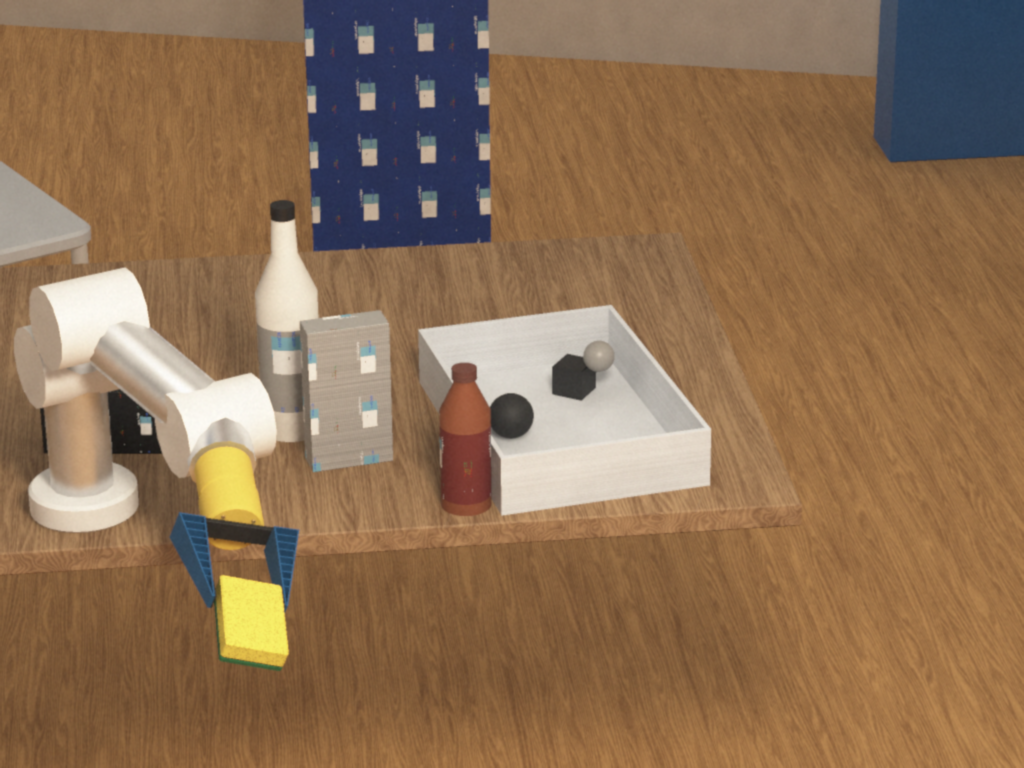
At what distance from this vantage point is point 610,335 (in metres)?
3.718

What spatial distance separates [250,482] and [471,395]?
326mm

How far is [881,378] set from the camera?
207.75 inches

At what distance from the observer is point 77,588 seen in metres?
4.591

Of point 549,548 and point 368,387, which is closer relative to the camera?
point 368,387

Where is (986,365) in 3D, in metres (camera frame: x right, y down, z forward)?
(0.886, -0.035, 5.324)

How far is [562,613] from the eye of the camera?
4.507 m

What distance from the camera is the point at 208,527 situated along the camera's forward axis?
3.050 metres

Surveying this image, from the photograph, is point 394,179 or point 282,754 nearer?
point 282,754

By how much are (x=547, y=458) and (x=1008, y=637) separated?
134.8 centimetres

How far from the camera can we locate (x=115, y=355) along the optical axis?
3.170m

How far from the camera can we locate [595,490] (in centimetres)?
337.7

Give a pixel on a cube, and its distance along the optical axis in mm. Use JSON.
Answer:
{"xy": [572, 378], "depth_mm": 3615}

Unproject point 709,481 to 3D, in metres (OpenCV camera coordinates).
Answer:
(0.237, 0.117, 3.417)

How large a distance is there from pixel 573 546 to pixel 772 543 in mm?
329

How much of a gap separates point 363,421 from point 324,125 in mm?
1885

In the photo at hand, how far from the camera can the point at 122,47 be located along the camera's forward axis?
701.2cm

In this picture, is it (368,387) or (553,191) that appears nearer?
(368,387)
